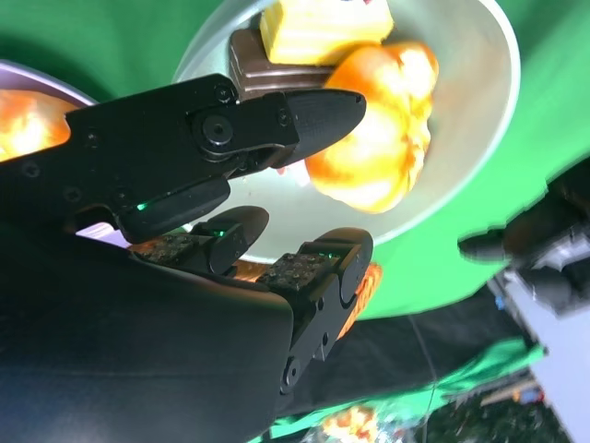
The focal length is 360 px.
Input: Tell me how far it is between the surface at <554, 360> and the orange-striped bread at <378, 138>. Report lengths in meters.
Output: The estimated distance from the orange-striped bread at <378, 138> to the surface at <554, 360> is 2.777 meters.
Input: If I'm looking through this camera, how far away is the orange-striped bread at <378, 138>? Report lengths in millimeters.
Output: The estimated depth of the orange-striped bread at <378, 138> from the camera is 203 millimeters.
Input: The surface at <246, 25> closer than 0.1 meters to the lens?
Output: no
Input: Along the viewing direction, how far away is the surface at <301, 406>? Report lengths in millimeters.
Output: The z-distance from the camera to the surface at <301, 406> is 864 millimeters.
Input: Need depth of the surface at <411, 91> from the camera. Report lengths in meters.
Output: From where the picture was taken, the surface at <411, 91> is about 0.216 meters away.
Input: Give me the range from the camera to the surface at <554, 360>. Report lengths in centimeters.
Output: The range from the camera to the surface at <554, 360> is 227.6 centimeters.
